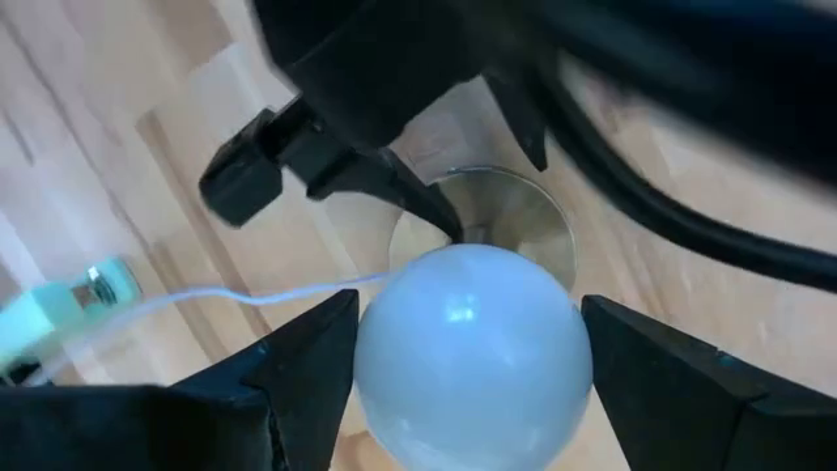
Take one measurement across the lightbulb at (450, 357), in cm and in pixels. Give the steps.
Actual span ≈ 5.3 cm
Edge pixels: (355, 357), (591, 357)
Span in pixels = 591 - 355 = 236 px
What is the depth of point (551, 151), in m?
0.213
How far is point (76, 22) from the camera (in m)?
0.249
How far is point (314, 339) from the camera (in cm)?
7.7
